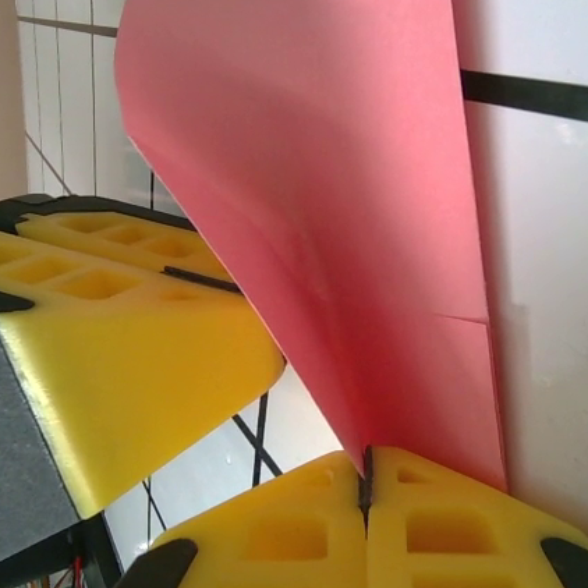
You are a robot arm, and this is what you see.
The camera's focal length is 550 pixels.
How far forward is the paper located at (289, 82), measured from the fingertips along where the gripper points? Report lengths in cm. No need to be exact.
4 cm or so.

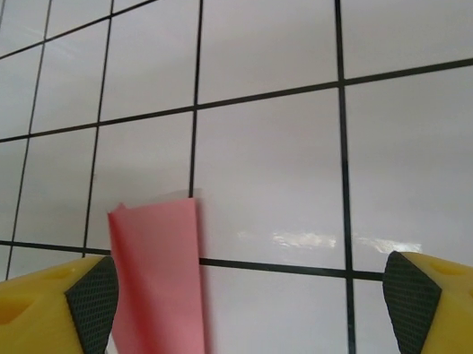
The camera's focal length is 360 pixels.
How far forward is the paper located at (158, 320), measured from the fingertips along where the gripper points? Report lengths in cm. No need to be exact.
8 cm or so.

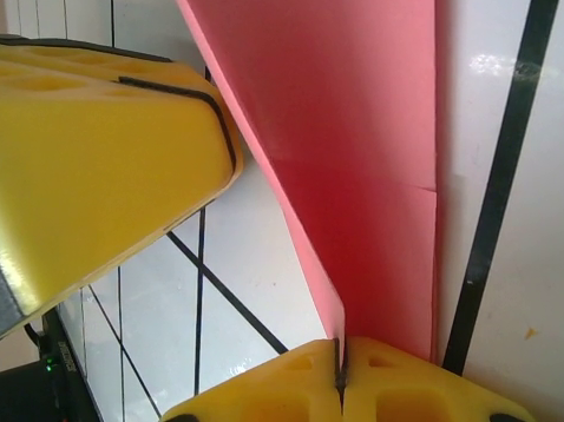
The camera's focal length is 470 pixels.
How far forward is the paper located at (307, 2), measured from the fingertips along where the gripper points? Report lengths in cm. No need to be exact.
2 cm or so.

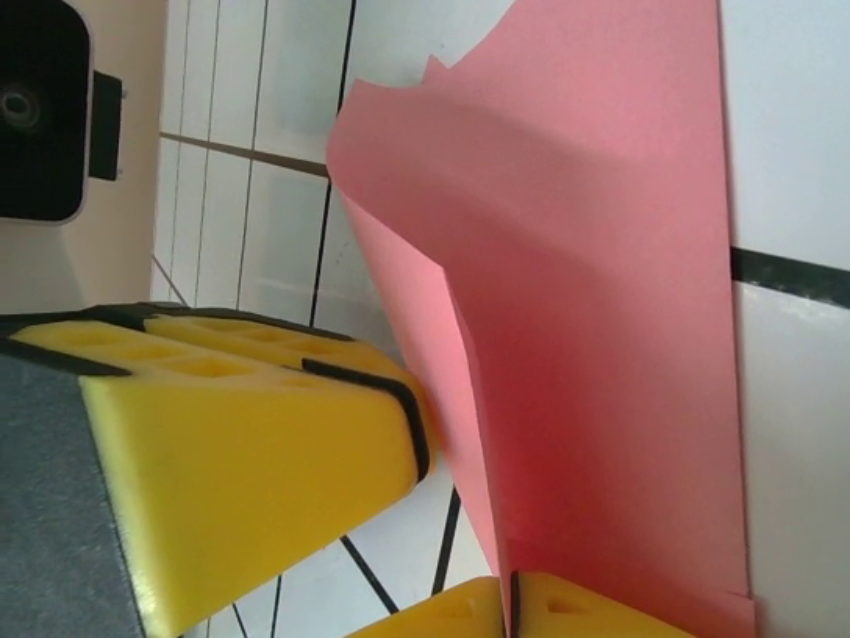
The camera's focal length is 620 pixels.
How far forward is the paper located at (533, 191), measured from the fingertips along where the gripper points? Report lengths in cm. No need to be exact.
4 cm or so.

